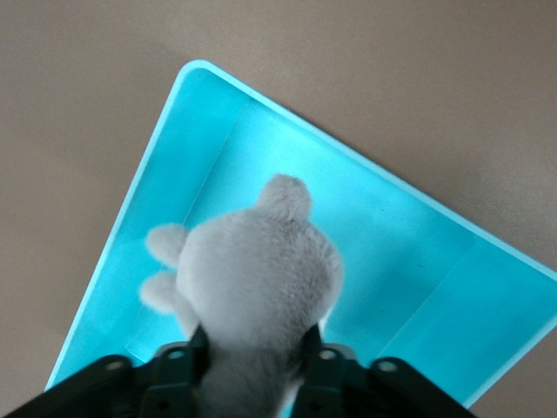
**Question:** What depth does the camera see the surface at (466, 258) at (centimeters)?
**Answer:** approximately 27.2 centimeters

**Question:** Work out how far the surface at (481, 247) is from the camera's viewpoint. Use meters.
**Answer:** approximately 0.263 meters

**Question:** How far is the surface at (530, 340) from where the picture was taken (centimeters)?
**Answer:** approximately 18.1 centimeters

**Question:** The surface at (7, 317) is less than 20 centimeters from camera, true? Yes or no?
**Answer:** no

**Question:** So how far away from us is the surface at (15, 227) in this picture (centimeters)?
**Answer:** approximately 34.9 centimeters

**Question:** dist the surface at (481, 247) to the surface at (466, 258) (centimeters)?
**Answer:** approximately 1.5 centimeters

